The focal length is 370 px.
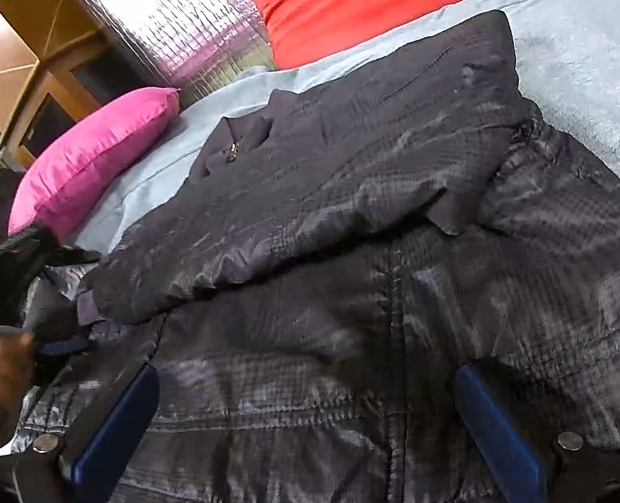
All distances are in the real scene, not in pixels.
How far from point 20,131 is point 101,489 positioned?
118.0cm

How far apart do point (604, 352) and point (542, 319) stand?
22 mm

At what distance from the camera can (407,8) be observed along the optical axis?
0.494 metres

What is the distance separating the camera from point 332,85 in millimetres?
322

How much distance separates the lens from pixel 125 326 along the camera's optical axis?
0.279m

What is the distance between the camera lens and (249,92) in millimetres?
522

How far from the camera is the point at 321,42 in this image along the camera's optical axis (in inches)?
22.38

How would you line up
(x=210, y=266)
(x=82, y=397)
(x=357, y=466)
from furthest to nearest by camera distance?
(x=82, y=397) → (x=210, y=266) → (x=357, y=466)

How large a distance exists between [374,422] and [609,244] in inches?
3.71

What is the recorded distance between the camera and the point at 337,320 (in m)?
0.148

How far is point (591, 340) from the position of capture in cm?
8.0

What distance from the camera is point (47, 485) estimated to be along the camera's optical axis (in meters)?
0.050

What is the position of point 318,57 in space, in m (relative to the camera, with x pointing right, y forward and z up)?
(0.016, 0.569, 0.324)

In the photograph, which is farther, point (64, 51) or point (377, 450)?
point (64, 51)

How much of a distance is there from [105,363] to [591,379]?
0.996ft

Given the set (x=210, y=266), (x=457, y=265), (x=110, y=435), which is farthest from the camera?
(x=210, y=266)

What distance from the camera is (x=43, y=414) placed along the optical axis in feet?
0.883

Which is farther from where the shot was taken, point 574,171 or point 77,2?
point 77,2

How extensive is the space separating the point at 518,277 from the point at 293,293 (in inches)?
4.06

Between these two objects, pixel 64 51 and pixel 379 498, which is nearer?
pixel 379 498

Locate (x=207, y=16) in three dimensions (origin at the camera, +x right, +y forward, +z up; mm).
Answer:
(-247, 765, 576)

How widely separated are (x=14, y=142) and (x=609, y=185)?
130.1cm

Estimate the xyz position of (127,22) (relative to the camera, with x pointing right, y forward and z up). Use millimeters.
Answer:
(-479, 772, 610)
